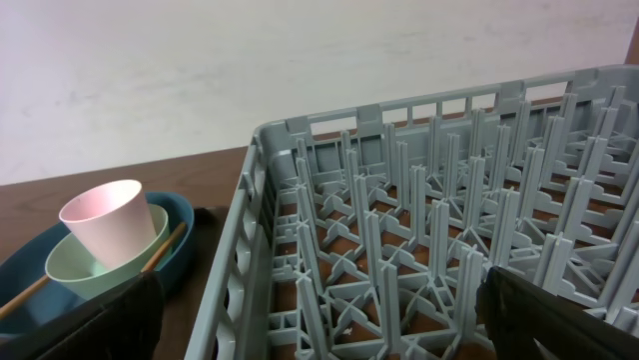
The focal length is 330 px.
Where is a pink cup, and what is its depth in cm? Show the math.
Position in the image: (105, 215)
Edge pixels: (84, 245), (143, 192)
Apparent size = sqrt((143 - 84)^2 + (245 - 192)^2) = 79 px
True size: about 7.5 cm
Distance from the camera = focal length * true size / apparent size = 330 * 7.5 / 79 = 31.3 cm
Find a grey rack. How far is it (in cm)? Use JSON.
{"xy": [506, 174], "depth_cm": 39.6}
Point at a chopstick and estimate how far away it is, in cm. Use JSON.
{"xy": [21, 300], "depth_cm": 28.7}
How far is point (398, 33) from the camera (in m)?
0.540
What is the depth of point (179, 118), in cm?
60.3
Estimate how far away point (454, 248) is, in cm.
30.3
